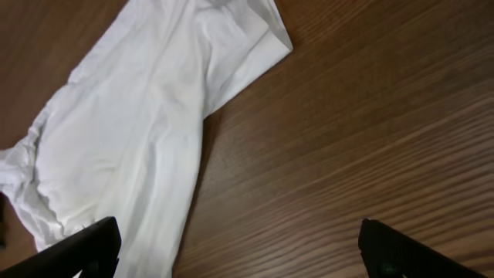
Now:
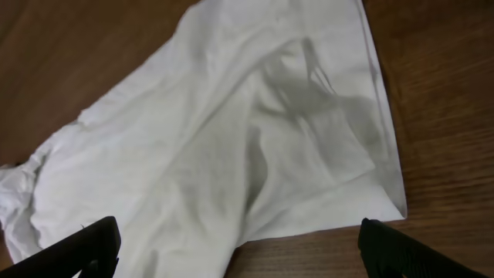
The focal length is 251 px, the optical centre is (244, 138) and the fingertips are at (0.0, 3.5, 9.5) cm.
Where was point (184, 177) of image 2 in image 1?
[161, 79]
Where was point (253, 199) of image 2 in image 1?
[207, 67]
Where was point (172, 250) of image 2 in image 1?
[165, 137]
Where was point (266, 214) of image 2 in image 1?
[219, 77]
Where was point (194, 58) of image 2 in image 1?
[153, 1]
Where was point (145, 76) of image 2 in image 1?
[120, 27]
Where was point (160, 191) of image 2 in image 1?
[147, 99]
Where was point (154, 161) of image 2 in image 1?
[138, 86]
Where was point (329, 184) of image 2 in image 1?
[247, 43]
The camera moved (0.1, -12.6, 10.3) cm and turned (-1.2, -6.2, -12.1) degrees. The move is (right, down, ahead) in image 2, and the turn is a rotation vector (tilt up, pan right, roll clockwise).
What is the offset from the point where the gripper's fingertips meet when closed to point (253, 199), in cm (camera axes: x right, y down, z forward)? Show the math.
In image 1: (207, 67)
Lens distortion: small
Without the rotation = (207, 67) rotated by (1.2, 6.2, 12.1) degrees = (250, 58)
Shift in y = 58 − 199 = -141 px
Pixels from centre = 58 − 138 = -80 px
Depth = (focal length × move down − pixels from centre × move ahead) ÷ shift = (251 × (-12.6) − (-80) × 10.3) ÷ (-141) = (-3162.6 − (-824)) ÷ (-141) = -2338.6 ÷ (-141) = 16.6 cm
Right of the camera = (x − centre x) × depth ÷ focal length = (253 − 244) × 16.6 ÷ 251 = 0.6 cm
Down from the camera = (y − centre y) × depth ÷ focal length = (199 − 138) × 16.6 ÷ 251 = 4.0 cm
Offset = (right, down, depth) − fingertips = (0.6, 4.0, 16.6) − (0.0, 3.5, 9.5) = (0.6, 0.5, 7.1) cm
Between the fingers? no
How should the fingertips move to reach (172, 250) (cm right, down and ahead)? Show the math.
In image 1: (165, 137)
Lens distortion: small
Without the rotation = (165, 137) rotated by (1.2, 6.2, 12.1) degrees = (196, 119)
Shift in y = 119 − 250 = -131 px
Pixels from centre = 119 − 138 = -19 px
Depth = (focal length × move down − pixels from centre × move ahead) ÷ shift = (251 × (-12.6) − (-19) × 10.3) ÷ (-131) = (-3162.6 − (-195.7)) ÷ (-131) = -2966.9 ÷ (-131) = 22.6 cm
Right of the camera = (x − centre x) × depth ÷ focal length = (172 − 244) × 22.6 ÷ 251 = -6.5 cm
Down from the camera = (y − centre y) × depth ÷ focal length = (250 − 138) × 22.6 ÷ 251 = 10.1 cm
Offset = (right, down, depth) − fingertips = (-6.5, 10.1, 22.6) − (0.0, 3.5, 9.5) = (-6.5, 6.6, 13.1) cm
Between the fingers? no
